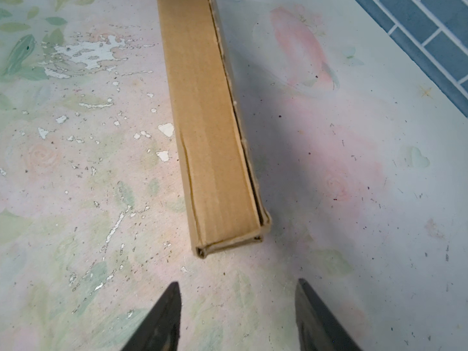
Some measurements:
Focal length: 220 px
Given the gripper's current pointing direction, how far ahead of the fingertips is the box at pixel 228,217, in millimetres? Close to 42mm.
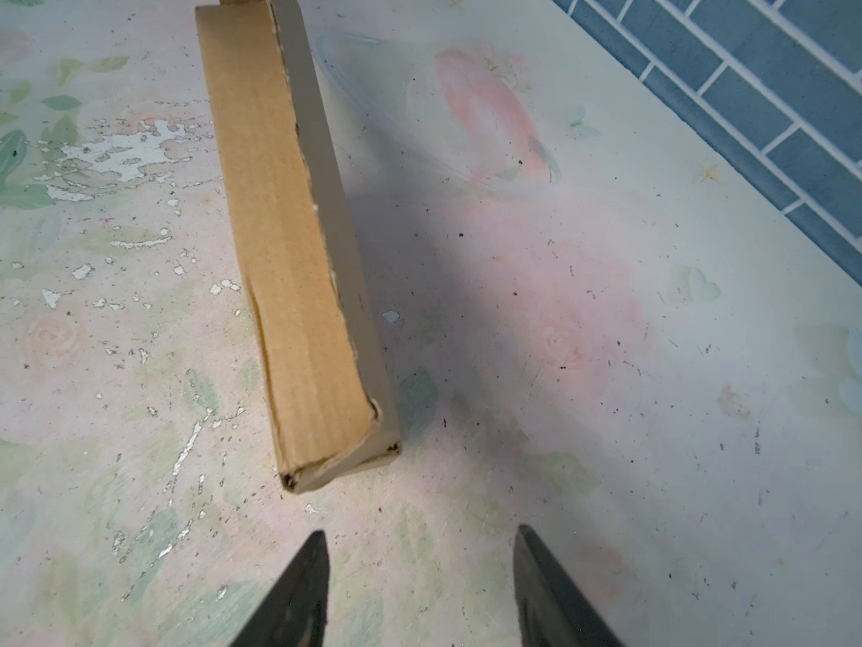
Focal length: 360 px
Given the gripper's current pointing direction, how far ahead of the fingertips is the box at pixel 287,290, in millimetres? Close to 65mm.
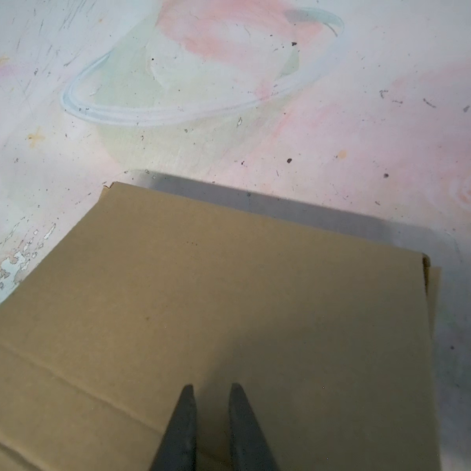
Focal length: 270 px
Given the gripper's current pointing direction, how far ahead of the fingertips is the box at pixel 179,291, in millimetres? Close to 50mm.
